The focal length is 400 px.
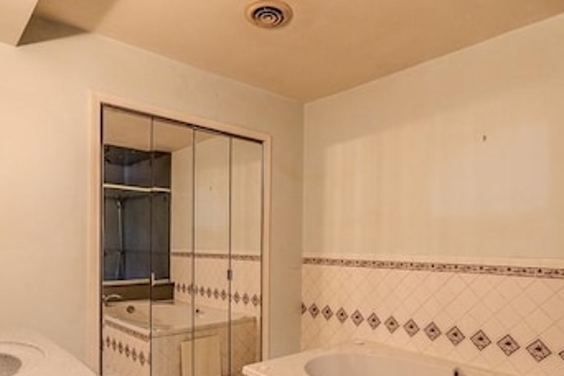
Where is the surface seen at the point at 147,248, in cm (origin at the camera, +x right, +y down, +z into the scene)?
(-90, 42, 263)

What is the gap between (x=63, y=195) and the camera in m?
2.12

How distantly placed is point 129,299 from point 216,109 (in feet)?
4.53

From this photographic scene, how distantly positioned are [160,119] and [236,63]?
0.60 m

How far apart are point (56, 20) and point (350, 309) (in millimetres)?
2457

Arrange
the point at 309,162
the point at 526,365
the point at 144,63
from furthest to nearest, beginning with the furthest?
the point at 309,162
the point at 144,63
the point at 526,365

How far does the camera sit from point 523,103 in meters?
2.17

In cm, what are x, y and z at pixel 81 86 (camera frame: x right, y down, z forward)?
(-108, -52, 227)

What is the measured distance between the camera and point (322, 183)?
313cm

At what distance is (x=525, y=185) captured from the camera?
209 cm

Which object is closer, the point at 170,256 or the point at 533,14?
the point at 533,14

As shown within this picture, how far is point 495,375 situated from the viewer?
1928 millimetres

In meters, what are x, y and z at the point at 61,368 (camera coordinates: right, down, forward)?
(-0.62, 0.51, 1.05)

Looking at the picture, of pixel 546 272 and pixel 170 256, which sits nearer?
pixel 546 272

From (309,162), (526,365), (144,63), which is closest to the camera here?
(526,365)

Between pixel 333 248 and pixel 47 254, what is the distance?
1.86m

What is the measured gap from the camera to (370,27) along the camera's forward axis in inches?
87.5

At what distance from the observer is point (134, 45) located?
2472mm

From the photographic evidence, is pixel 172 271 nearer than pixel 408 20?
No

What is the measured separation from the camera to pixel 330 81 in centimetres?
292

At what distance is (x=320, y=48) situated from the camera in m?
2.46

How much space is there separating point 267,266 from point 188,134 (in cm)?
109

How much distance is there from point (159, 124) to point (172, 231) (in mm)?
746
